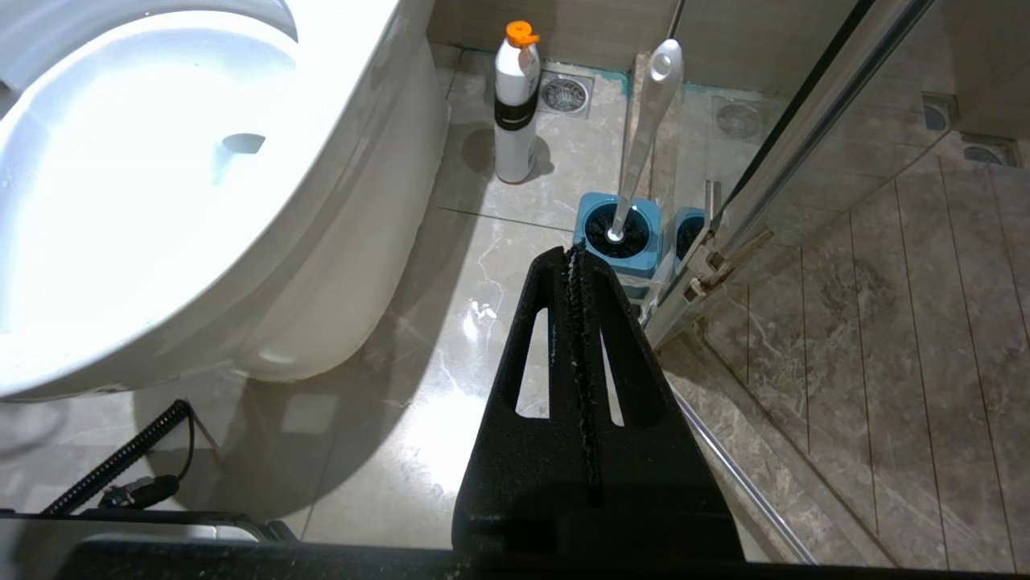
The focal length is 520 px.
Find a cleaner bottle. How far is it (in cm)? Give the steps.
Position in the image: (517, 87)
Edges: (495, 101), (537, 102)
Apparent size = √((537 − 495)² + (102 − 101)²) = 42 px
True size ≈ 5.9 cm
Distance from the camera = focal length × true size / apparent size = 520 × 5.9 / 42 = 73.0 cm
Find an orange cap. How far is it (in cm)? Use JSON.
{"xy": [520, 29], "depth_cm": 62.2}
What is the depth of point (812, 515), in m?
0.612
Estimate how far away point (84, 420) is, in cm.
69.5
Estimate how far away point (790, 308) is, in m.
0.745
